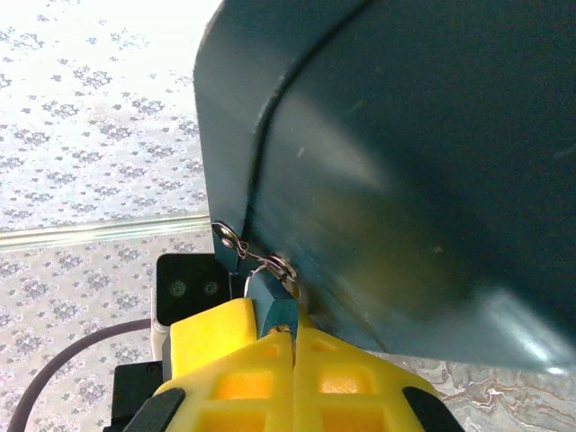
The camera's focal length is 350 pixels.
Is it the spot at pixel (62, 53) or the spot at pixel (103, 156) that's farther from the camera? Answer in a sentence.
Out of the spot at pixel (62, 53) and the spot at pixel (103, 156), the one further from the camera is the spot at pixel (103, 156).
Is it the spot at pixel (166, 245) or the spot at pixel (164, 95) that's farther from the camera? Answer in a sentence.
Out of the spot at pixel (166, 245) and the spot at pixel (164, 95), the one further from the camera is the spot at pixel (166, 245).
Is it the spot at pixel (77, 174) or the spot at pixel (236, 369) that's farther from the camera? Answer in a sentence.
Out of the spot at pixel (77, 174) and the spot at pixel (236, 369), the one further from the camera is the spot at pixel (77, 174).
Give me the depth of the spot at pixel (190, 171). A rough figure will do. Answer in a sentence.
The spot at pixel (190, 171) appears at a camera distance of 0.72m.
Using depth, how far is the spot at pixel (190, 171) from the spot at pixel (236, 369)? A rough figure will do. Answer in a sentence.
The Euclidean distance from the spot at pixel (190, 171) to the spot at pixel (236, 369) measures 0.69m.
I'd like to know the distance between the spot at pixel (103, 156) and the spot at pixel (62, 53). A rough figure will do. Answer in a sentence.
Between the spot at pixel (103, 156) and the spot at pixel (62, 53), the distance is 0.22m.
